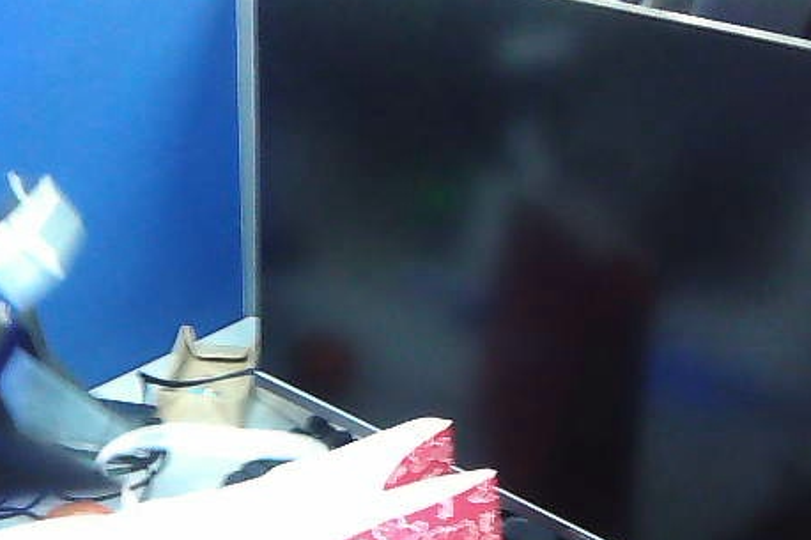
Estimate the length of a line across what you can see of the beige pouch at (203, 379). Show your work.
Physical size: about 9.5 cm
Edge pixels: (168, 371), (251, 392)
Size in pixels = sqrt((251 - 168)^2 + (392 - 371)^2) = 86 px
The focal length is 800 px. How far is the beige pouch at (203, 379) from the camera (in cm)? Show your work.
Depth = focal length * physical size / size in pixels = 800 * 9.5 / 86 = 88.4 cm
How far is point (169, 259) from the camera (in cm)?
90.7
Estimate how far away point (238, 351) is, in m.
0.950
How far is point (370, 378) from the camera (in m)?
0.633
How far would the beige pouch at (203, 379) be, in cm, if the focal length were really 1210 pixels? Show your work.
Depth = focal length * physical size / size in pixels = 1210 * 9.5 / 86 = 133.7 cm
